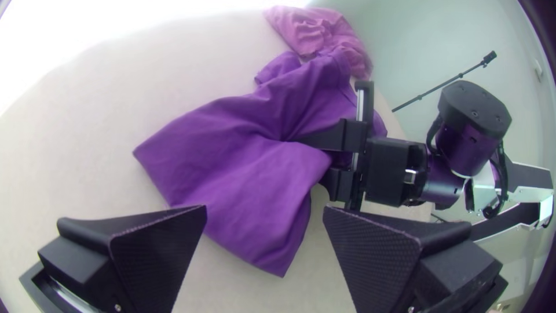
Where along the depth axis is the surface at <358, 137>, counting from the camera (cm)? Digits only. 17.5
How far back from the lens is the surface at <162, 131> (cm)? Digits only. 16.4
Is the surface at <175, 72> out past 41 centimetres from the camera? No
